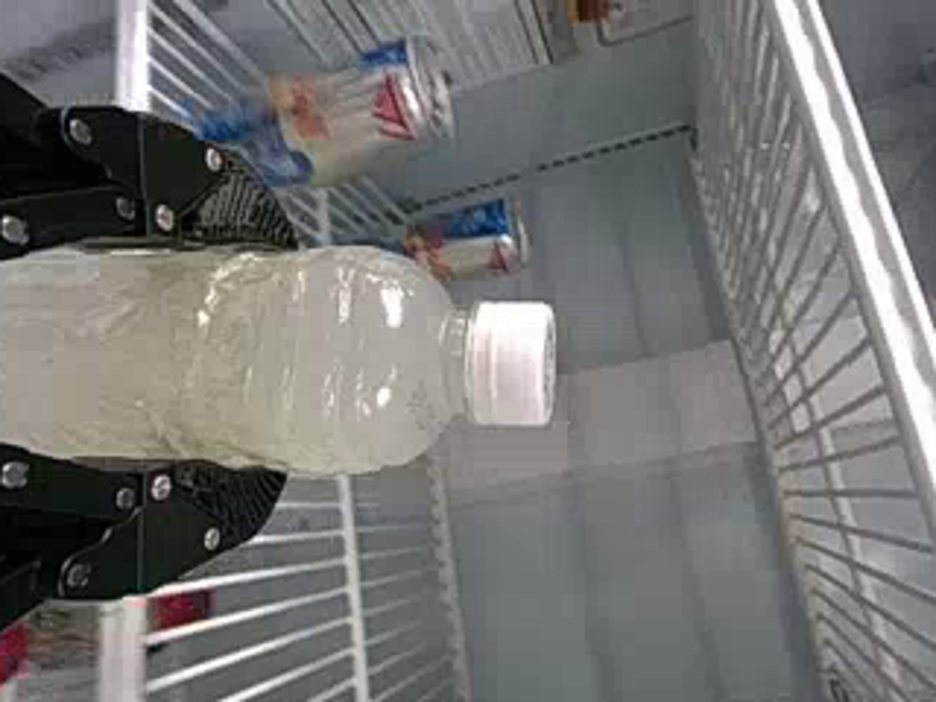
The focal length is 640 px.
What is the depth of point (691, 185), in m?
0.563
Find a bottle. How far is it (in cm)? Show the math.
Position in the image: (293, 361)
Opposite edges: (260, 253), (260, 463)
Size in the image = 463 - 253 = 210 px
Physical size ≈ 4.9 cm
Distance = focal length * physical size / size in the image = 640 * 4.9 / 210 = 14.9 cm
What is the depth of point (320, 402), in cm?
14.0
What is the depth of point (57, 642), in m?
0.462
